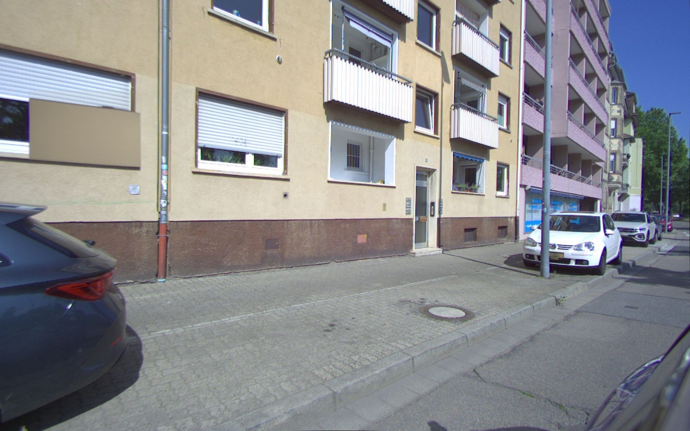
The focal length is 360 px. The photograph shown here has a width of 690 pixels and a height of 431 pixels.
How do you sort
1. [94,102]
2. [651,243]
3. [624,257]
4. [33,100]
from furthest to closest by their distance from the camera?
[651,243], [624,257], [94,102], [33,100]

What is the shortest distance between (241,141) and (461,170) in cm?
1074

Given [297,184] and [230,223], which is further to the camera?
[297,184]

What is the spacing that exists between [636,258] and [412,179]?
780 centimetres

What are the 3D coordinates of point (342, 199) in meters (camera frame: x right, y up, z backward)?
(0.05, 0.28, -8.76)

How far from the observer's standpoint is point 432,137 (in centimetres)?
1141

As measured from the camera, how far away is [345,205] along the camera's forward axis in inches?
349

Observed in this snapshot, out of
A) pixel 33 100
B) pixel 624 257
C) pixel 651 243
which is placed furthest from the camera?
pixel 651 243

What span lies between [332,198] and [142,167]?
4139 millimetres

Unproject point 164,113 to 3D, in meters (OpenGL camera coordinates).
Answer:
(-2.92, 1.57, -5.92)

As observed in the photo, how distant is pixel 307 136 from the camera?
314 inches

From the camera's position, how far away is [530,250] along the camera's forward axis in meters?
9.01

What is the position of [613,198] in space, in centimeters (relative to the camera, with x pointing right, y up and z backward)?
(2867, 133, -3740)

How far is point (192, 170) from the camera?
629 cm

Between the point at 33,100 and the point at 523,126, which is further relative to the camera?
the point at 523,126

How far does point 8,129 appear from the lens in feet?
28.1

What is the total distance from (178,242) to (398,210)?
614 centimetres

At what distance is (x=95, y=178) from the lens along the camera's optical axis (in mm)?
5331

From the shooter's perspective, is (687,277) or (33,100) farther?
(687,277)

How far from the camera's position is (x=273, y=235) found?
294 inches

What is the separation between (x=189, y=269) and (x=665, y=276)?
426 inches

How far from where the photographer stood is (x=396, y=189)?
33.6 ft

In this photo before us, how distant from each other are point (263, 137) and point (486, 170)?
995 cm
